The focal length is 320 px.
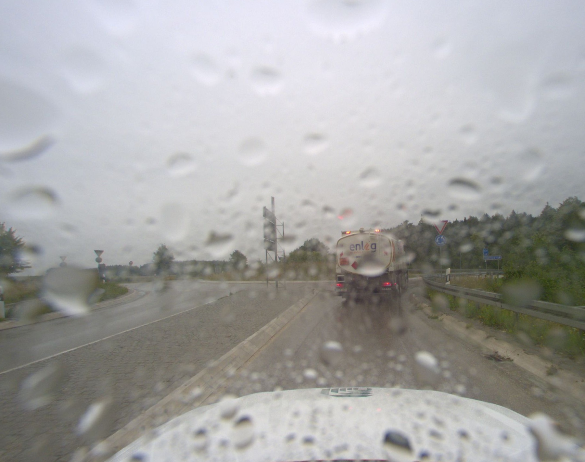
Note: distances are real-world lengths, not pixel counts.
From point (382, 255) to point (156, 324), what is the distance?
27.0 feet

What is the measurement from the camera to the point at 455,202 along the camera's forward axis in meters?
15.8

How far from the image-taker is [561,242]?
70.5 feet

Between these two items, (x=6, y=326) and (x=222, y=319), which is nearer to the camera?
(x=222, y=319)

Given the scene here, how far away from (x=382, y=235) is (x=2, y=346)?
1335 cm

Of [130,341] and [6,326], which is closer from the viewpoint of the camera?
[130,341]

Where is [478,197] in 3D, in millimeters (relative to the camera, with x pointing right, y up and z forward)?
(9594, 1780, 15242)

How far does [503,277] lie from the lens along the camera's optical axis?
1556 centimetres

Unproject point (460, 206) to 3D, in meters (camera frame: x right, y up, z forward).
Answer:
(8.83, 1.31, 15.67)

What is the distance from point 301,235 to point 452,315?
6.92 m

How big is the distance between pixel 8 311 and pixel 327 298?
11.1 m

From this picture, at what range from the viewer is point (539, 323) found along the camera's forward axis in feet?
17.7

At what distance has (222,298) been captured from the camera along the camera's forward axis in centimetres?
1478

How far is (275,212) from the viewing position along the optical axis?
1851 cm

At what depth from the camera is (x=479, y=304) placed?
28.0 feet

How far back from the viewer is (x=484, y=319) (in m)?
6.55

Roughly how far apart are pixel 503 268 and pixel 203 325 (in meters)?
13.4

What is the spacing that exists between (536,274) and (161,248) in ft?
184

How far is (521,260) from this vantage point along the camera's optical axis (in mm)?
13728

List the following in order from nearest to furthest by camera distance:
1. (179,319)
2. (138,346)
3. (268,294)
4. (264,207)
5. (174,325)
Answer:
1. (138,346)
2. (174,325)
3. (179,319)
4. (268,294)
5. (264,207)

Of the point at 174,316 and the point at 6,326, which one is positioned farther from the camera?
the point at 6,326

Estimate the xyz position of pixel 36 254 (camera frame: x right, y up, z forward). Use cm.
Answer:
(-2684, -278, 3838)

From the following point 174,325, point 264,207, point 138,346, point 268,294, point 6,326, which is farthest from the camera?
point 264,207
